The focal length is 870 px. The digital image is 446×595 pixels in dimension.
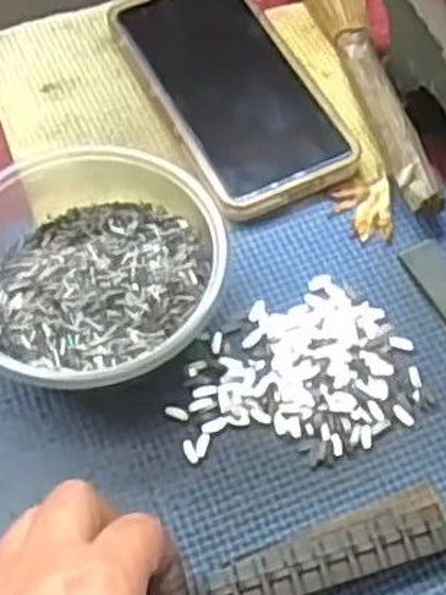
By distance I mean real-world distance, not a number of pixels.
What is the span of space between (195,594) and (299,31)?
0.316 meters

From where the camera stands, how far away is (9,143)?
1.526ft

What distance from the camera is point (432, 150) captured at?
442 millimetres

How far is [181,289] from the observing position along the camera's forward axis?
1.217 feet

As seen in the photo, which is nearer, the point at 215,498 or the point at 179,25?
the point at 215,498

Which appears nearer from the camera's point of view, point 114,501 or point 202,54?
point 114,501

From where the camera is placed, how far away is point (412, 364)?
1.248 ft

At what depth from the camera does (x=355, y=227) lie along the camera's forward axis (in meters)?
0.422

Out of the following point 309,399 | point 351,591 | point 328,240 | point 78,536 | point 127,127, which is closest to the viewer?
point 78,536

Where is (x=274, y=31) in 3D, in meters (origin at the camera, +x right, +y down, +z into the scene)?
(0.029, -0.144, 0.483)

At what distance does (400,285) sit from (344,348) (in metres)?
0.047

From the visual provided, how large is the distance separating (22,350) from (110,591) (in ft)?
0.433

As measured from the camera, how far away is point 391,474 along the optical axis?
35.6cm

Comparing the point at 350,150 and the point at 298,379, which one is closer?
the point at 298,379

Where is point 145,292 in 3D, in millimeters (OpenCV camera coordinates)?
(-33, -2, 377)

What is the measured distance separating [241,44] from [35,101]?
0.372 ft

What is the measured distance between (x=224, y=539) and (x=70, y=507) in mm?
67

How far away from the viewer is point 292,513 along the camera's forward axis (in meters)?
0.349

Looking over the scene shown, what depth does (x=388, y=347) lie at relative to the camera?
1.262 ft

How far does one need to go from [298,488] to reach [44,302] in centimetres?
13.5

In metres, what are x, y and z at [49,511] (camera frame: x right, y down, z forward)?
(-0.060, 0.075, 0.306)

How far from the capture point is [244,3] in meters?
0.492

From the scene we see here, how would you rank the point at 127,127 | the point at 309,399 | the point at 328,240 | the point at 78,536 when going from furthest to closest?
1. the point at 127,127
2. the point at 328,240
3. the point at 309,399
4. the point at 78,536
